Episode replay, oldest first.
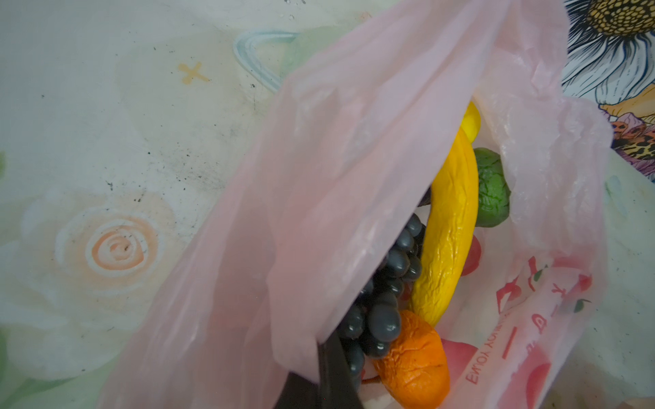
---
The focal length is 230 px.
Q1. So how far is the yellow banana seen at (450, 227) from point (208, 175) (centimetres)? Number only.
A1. 18.0

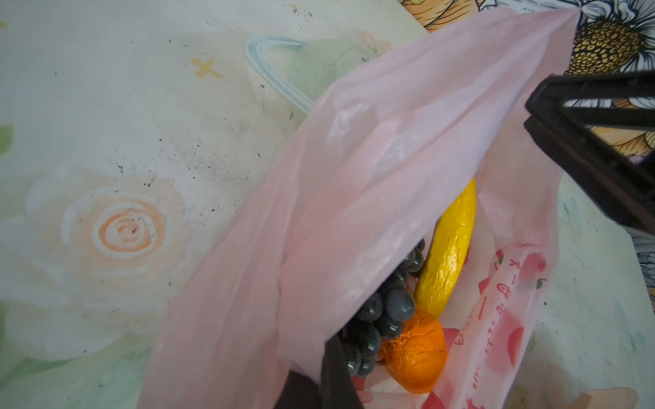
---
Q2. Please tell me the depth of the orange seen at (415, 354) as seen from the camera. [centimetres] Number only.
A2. 15.0

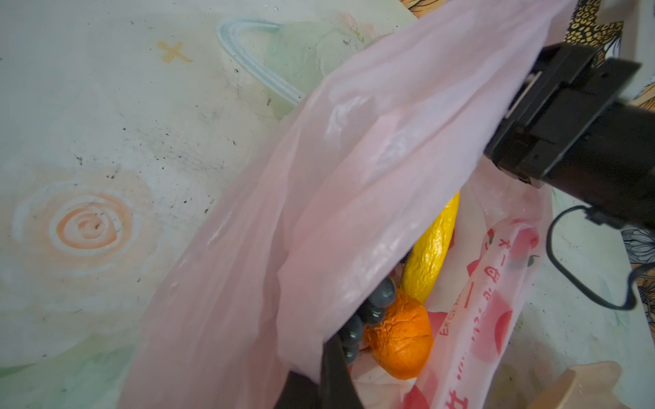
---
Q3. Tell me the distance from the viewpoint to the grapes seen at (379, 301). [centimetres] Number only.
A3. 13.3

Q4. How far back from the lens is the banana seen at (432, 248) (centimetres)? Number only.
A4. 18.3

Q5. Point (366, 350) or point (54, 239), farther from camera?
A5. point (366, 350)

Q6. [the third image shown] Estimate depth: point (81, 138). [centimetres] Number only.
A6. 14.2

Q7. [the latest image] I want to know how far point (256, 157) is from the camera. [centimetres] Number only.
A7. 18.9

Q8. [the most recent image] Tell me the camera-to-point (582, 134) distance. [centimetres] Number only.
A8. 11.9

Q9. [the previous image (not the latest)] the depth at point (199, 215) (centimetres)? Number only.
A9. 16.1

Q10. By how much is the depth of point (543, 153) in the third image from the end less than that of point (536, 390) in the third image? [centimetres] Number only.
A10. 8.4

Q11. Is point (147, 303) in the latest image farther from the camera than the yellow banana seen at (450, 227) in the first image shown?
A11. Nope.

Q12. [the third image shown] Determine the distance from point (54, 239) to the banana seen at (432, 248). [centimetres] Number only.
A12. 24.1

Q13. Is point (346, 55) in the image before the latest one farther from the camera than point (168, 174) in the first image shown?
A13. Yep.

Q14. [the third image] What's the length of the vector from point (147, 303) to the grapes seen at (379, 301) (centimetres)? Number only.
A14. 13.5

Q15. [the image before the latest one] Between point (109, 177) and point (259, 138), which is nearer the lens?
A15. point (109, 177)

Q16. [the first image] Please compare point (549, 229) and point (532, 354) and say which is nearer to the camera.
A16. point (532, 354)

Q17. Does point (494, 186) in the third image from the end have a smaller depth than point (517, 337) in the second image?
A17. Nope.

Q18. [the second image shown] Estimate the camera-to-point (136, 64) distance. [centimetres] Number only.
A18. 17.2

